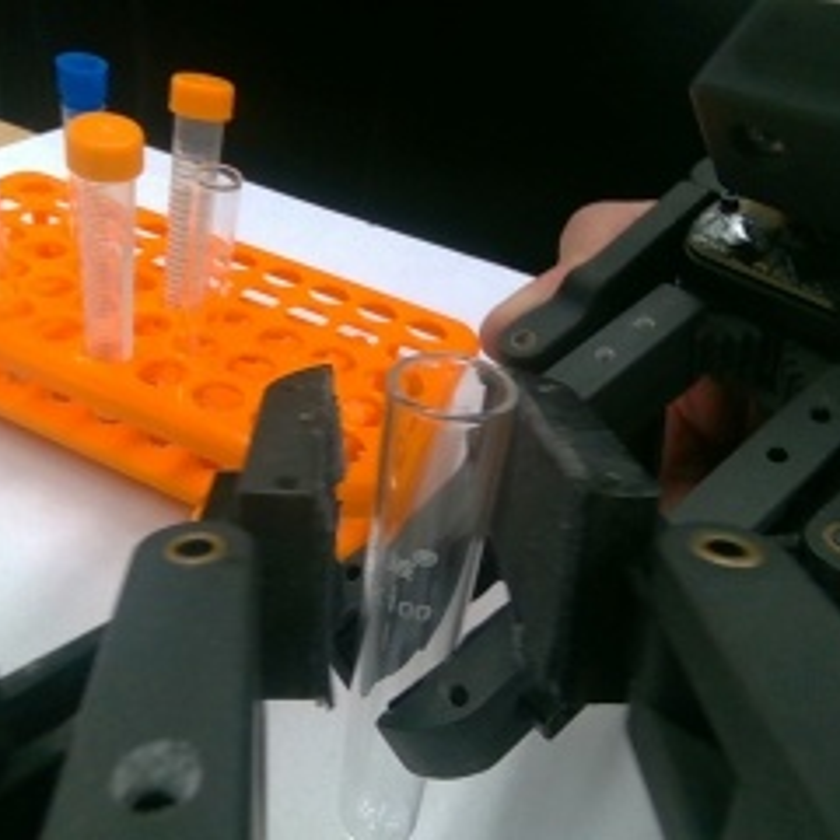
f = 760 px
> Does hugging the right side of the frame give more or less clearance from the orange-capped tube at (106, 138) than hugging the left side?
More
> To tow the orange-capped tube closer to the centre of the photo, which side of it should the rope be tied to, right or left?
Right
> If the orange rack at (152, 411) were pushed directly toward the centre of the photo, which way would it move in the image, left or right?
Right
